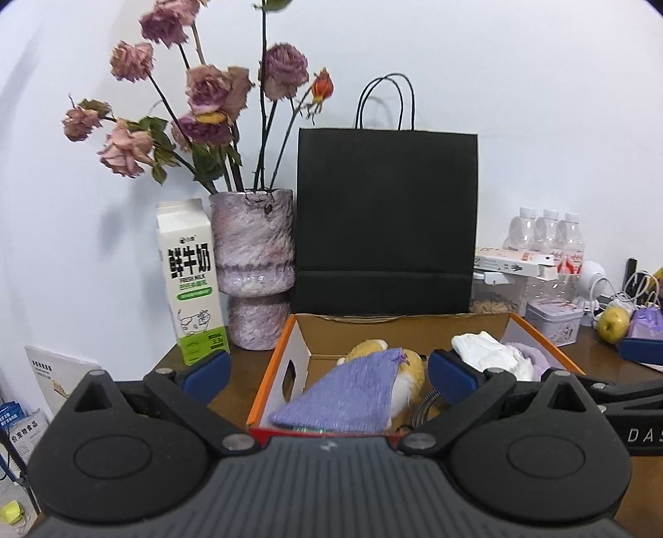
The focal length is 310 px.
[request] In this picture, how far from the camera is the spot at (555, 328)? (in centimeters)
[reply] approx. 40.7 cm
[request] The milk carton at (193, 282) to the spot at (585, 282), how far? (in centimeters)
[reply] approx. 71.2 cm
[request] Find out if the milk carton at (193, 282) is farther than 20 cm from the camera
(Y/N)
[reply] Y
[request] Depth ordering question: the spot at (540, 487) in front of the spot at (257, 264) relative to the camera? (Y/N)
[reply] Y
[request] Depth of the spot at (481, 221) from the viewer? (in centimeters)
[reply] approx. 51.2 cm
[request] What's the distance from my viewpoint to the spot at (585, 282)? (in centimeters)
[reply] approx. 47.2 cm
[request] i need the depth for the spot at (508, 106)
(in centimeters)
[reply] approx. 44.8 cm
